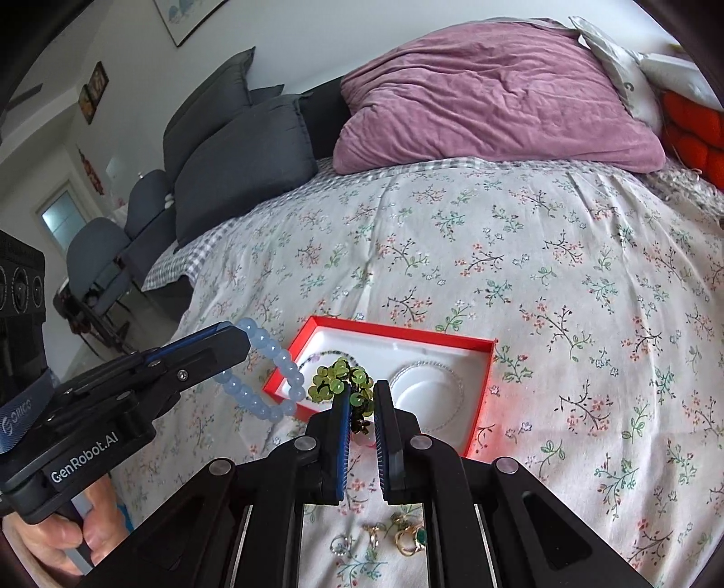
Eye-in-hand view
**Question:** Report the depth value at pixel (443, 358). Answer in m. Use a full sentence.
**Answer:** The camera is separated from pixel (443, 358) by 0.219 meters.

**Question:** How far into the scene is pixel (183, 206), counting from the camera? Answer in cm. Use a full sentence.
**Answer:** From where the picture was taken, pixel (183, 206) is about 78.5 centimeters away.

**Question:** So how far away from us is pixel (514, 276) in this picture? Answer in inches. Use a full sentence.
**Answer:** From the viewpoint of this photo, pixel (514, 276) is 11.0 inches away.

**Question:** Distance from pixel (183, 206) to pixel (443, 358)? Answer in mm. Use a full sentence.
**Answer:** The straight-line distance between pixel (443, 358) and pixel (183, 206) is 1004 millimeters.

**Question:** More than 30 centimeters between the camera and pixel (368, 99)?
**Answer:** Yes.

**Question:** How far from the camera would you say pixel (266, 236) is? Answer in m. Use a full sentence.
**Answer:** Relative to the camera, pixel (266, 236) sits at a depth of 0.541 meters.

